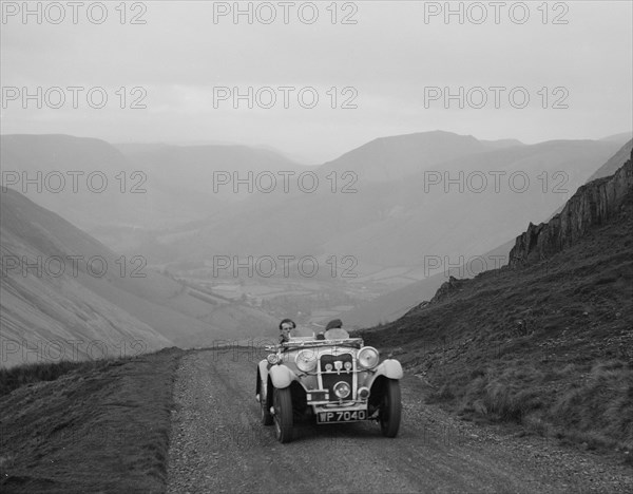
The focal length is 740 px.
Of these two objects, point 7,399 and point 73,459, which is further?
point 7,399

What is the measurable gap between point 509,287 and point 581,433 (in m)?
20.1

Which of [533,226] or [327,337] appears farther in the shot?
[533,226]

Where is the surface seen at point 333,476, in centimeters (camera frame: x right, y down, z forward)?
(30, 398, 1283)

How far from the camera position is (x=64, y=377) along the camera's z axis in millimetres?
34625

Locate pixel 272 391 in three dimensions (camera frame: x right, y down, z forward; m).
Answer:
(-0.99, 3.27, 16.77)

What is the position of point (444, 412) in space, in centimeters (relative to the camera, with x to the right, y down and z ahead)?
(344, 443, 1984)

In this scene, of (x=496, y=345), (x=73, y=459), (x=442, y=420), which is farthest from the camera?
(x=496, y=345)

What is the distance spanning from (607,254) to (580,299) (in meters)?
6.18

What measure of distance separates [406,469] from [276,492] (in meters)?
2.38

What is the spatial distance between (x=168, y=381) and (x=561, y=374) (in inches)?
564

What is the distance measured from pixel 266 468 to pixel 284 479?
0.94m

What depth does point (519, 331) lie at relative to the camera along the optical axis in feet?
84.5

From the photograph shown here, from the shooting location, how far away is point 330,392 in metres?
15.4

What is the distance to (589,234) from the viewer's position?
1459 inches

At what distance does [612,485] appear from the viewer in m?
12.1

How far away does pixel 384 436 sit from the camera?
15766 millimetres

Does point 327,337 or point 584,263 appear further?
point 584,263

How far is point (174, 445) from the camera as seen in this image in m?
16.6

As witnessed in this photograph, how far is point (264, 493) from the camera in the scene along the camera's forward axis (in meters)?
12.2

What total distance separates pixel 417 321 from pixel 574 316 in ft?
43.0

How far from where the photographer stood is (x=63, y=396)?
92.7ft

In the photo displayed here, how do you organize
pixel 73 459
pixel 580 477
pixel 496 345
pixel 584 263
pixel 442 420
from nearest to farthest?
pixel 580 477, pixel 73 459, pixel 442 420, pixel 496 345, pixel 584 263
